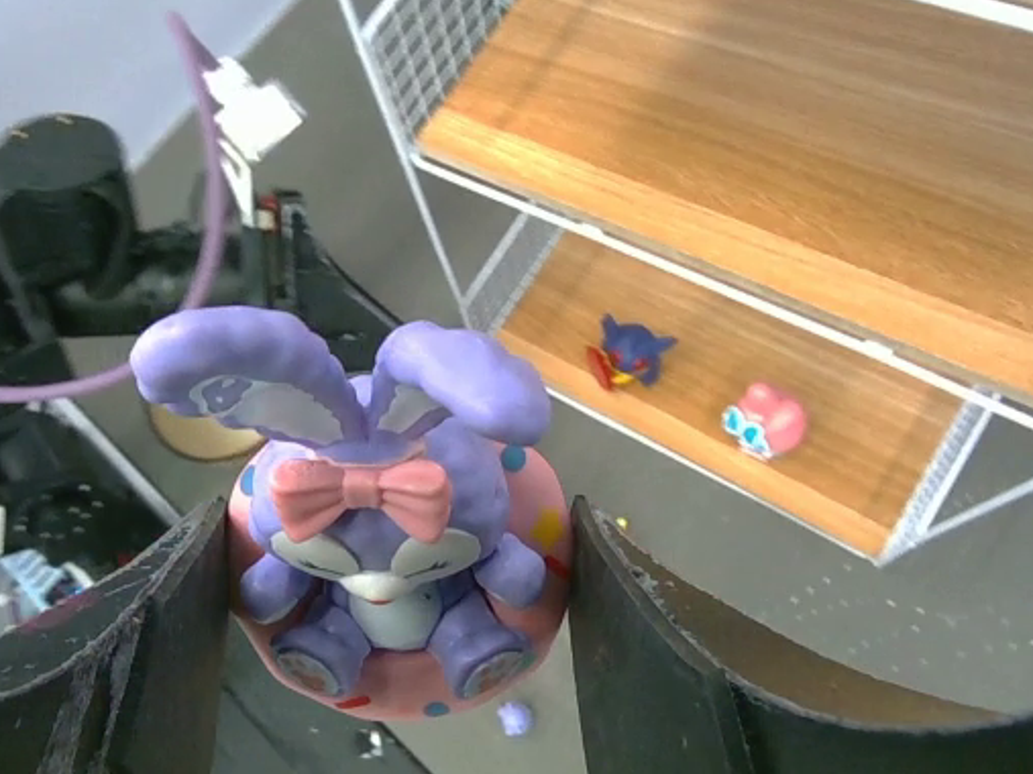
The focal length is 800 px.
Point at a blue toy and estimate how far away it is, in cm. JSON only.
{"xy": [628, 353], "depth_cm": 50.5}
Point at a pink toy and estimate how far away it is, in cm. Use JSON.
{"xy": [765, 422], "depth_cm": 47.2}
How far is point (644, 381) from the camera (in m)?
0.55
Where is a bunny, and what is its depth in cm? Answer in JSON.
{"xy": [379, 493], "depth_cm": 10.4}
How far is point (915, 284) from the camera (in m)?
0.30
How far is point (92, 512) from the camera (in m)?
0.53
